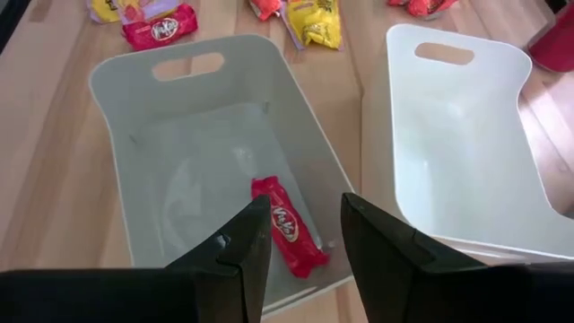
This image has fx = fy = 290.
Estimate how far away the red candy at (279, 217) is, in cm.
23.2
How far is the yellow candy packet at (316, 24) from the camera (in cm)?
35.4
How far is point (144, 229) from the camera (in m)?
0.210
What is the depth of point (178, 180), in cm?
25.0
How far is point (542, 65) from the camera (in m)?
0.379
